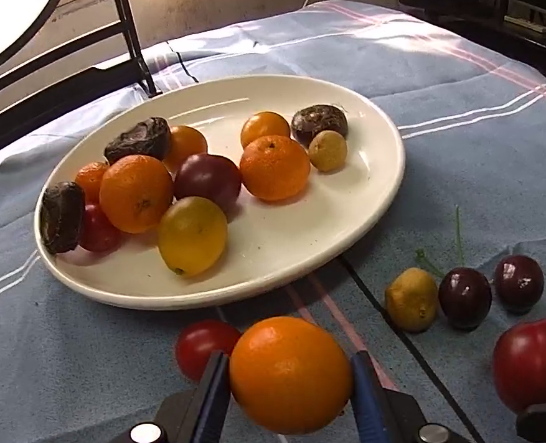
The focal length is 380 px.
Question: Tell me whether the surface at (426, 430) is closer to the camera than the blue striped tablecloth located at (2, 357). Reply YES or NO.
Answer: YES

